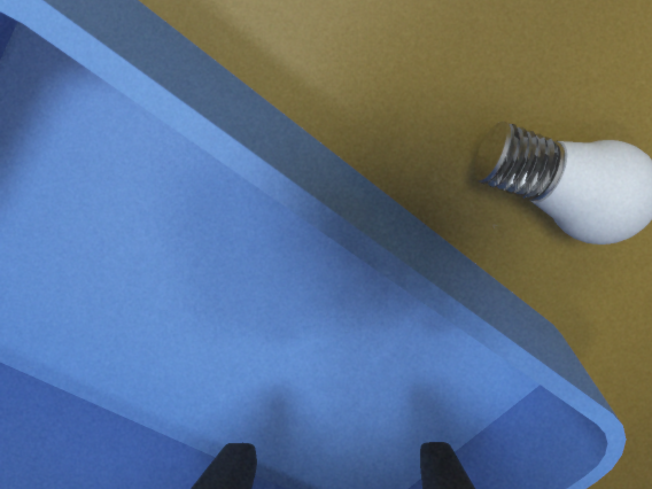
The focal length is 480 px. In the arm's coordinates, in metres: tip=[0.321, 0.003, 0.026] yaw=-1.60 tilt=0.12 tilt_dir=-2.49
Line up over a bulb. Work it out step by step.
Bulb: pixel (574, 180)
Where the gripper would land: (336, 343)
Gap right in the picture ≈ 0.062 m
Gap up in the picture ≈ 0.064 m
Picture right, in the arm's axes = (cos(yaw), sin(yaw)) = (cos(-1.60), sin(-1.60)) = (-0.029, -1.000)
Picture up, in the arm's axes = (-sin(yaw), cos(yaw)) = (1.000, -0.029)
Move = gap right · picture right + gap up · picture up = 0.062 · (-0.029, -1.000) + 0.064 · (1.000, -0.029) = (0.062, -0.064) m
New position = tip + move = (0.321, 0.003) + (0.062, -0.064) = (0.383, -0.061) m
Length of the move = √(0.062² + (-0.064)²) = 0.089 m
Lined up already (within 0.02 m)? 0.089 ≥ 0.02, so no
